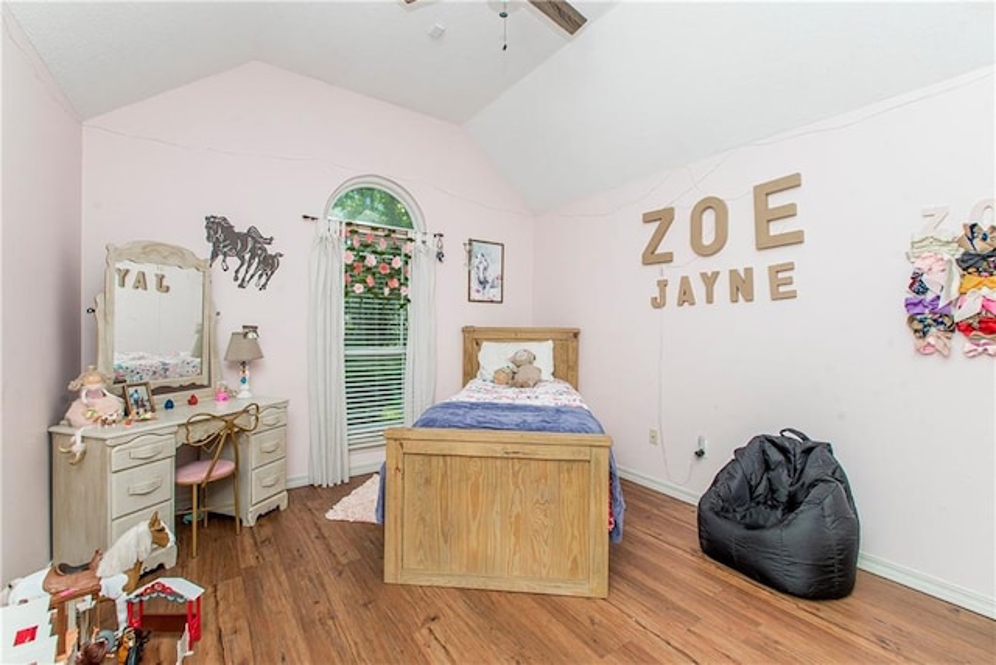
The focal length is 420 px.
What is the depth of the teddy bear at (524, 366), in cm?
325.6
